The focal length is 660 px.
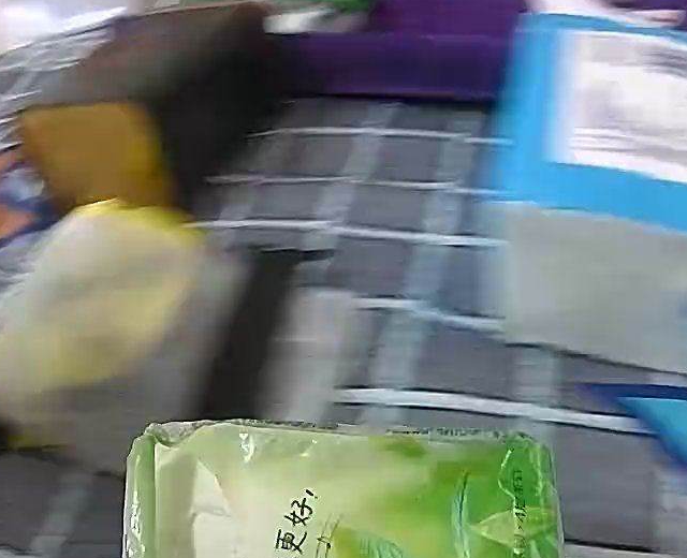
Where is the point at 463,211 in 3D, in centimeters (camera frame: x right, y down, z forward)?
(4.7, -2.7, 25.9)

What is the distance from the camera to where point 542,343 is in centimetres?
20.0

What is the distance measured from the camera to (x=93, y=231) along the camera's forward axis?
0.219 metres

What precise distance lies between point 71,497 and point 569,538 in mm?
143

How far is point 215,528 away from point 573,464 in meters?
0.110

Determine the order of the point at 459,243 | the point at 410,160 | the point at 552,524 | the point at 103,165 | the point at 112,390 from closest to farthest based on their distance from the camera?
the point at 552,524 < the point at 112,390 < the point at 459,243 < the point at 103,165 < the point at 410,160

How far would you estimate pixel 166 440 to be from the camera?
0.333ft

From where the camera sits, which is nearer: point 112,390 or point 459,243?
point 112,390

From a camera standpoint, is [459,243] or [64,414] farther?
[459,243]

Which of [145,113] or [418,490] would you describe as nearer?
[418,490]

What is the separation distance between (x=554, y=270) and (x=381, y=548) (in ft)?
0.368

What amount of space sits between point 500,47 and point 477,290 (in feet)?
0.461

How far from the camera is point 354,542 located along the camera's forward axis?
9.2 centimetres

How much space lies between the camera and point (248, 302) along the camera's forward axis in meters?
0.213

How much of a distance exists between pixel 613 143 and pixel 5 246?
0.855 ft

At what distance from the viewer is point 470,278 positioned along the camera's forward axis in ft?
0.754

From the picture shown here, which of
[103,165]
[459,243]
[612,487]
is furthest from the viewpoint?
[103,165]

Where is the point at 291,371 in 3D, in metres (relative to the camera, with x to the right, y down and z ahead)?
(-0.016, 0.029, 0.205)

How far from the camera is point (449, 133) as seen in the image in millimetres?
307

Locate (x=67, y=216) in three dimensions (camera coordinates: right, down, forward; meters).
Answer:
(-0.131, -0.034, 0.298)

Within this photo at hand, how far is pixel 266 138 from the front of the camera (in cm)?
32.3

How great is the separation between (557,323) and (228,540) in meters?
0.131

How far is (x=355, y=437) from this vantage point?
0.329ft
